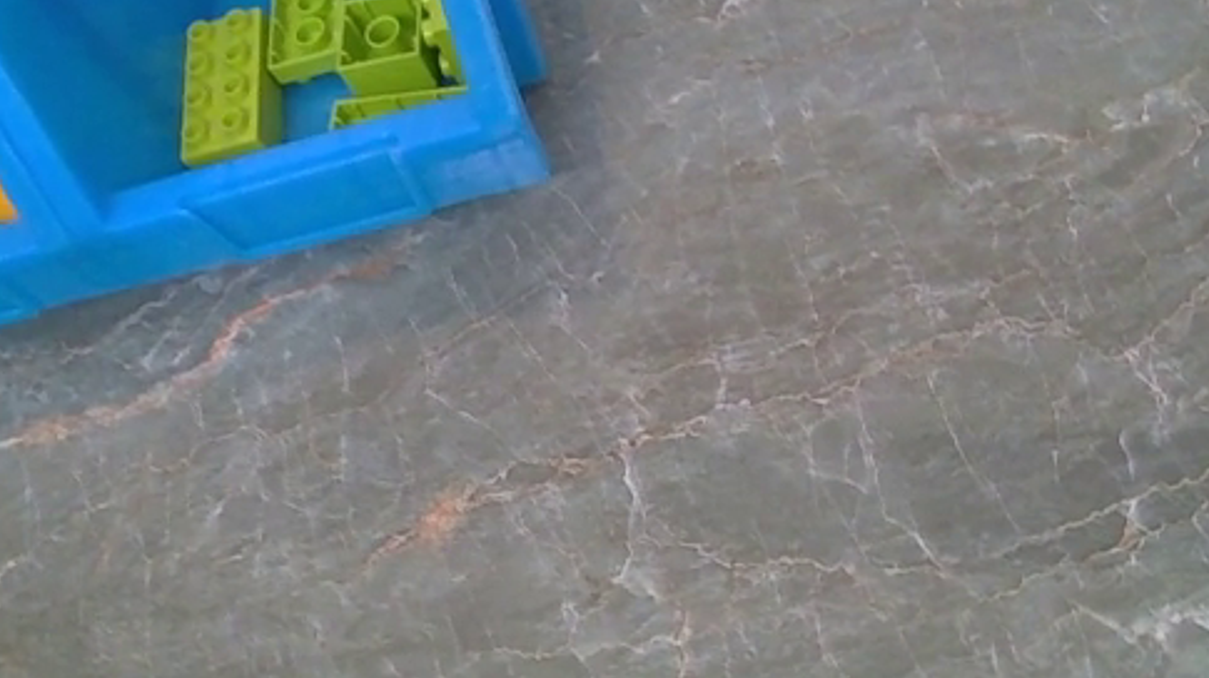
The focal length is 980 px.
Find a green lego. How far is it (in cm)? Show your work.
Pixel: (230, 93)
Opposite edges: (185, 88), (275, 88)
Apparent span = 275 - 185 = 90 px
Physical span ≈ 3.5 cm
Depth = focal length × physical span / apparent span = 980 × 3.5 / 90 = 38.1 cm
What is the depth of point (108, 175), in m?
0.317
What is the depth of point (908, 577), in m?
0.266
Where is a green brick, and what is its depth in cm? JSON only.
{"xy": [387, 61], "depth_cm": 34.3}
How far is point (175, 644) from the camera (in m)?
0.317
